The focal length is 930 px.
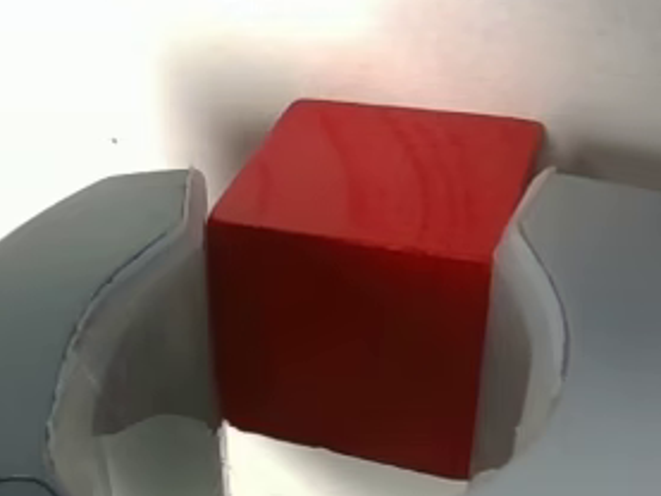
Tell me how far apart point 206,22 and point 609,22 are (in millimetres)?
63

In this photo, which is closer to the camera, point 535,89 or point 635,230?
point 635,230

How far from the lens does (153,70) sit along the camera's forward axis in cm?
16.4

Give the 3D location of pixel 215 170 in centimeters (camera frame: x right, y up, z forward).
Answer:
(-2.1, 1.4, 17.2)

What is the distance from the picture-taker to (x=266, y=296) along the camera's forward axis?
12.1 cm

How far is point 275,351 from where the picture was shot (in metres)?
0.12

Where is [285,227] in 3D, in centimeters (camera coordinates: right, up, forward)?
(-0.6, 0.2, 11.6)

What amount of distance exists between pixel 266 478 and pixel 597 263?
0.457 ft

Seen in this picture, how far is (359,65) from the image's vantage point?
0.501 ft

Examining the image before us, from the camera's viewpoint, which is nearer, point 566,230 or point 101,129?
point 566,230

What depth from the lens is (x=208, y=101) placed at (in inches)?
6.46

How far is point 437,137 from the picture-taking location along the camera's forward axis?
0.14 metres

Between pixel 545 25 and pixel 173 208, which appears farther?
pixel 545 25

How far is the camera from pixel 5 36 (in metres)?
0.17

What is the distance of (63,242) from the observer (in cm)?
10.2

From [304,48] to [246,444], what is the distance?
9.8 cm

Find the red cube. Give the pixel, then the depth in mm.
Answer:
(373,280), 115 mm
